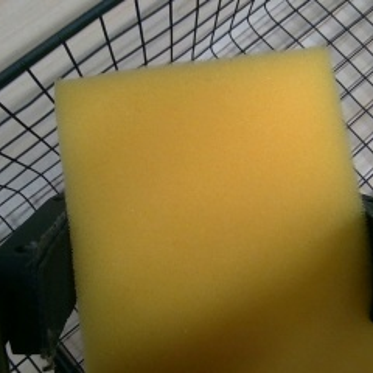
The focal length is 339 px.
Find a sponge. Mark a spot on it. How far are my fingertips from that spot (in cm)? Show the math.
Where the fingertips would meet: at (209, 209), depth ~ 11.4 cm
Sponge: at (204, 216), depth ~ 7.7 cm
Ahead = object depth - fingertip depth = 7.7 - 11.4 = -3.7 cm
Right of the fingertips ~ -0.4 cm
Down from the fingertips ~ -0.1 cm
Straight-line distance = sqrt(ahead**2 + right**2 + down**2) = sqrt((-3.7)**2 + (-0.4)**2 + (-0.1)**2) = 3.7 cm
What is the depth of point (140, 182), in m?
0.08
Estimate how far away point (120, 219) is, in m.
0.08
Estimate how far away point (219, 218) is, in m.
0.08
